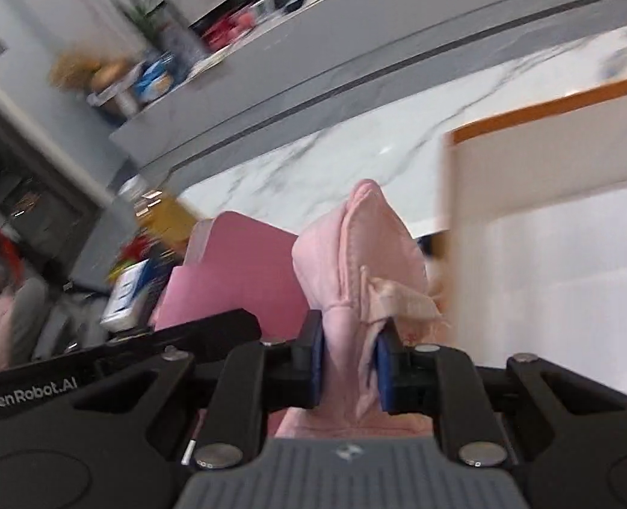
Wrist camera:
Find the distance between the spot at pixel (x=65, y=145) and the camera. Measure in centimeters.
258.4 cm

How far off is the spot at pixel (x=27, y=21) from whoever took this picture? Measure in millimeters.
2237 mm

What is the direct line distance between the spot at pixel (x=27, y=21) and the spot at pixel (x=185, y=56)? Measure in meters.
1.277 m

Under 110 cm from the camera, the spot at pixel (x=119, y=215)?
No

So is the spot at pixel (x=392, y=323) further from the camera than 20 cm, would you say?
No

